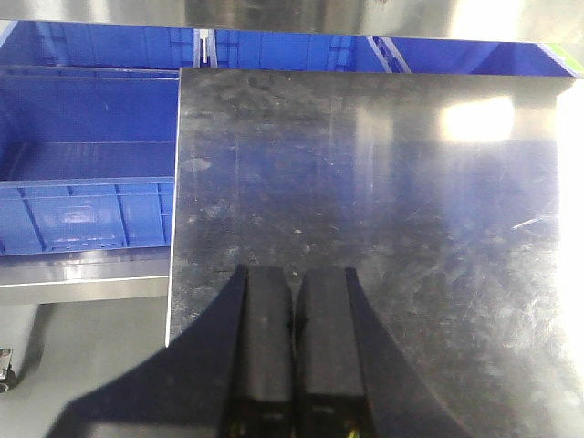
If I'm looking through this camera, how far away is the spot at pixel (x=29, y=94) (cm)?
Looks like 96.7 cm.
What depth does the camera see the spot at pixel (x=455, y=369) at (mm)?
Close to 272 mm.
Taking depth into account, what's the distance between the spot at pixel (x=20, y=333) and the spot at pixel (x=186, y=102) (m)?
Best guess: 0.938 m.
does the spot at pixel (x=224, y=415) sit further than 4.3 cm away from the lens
yes
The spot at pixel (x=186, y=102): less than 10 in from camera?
no
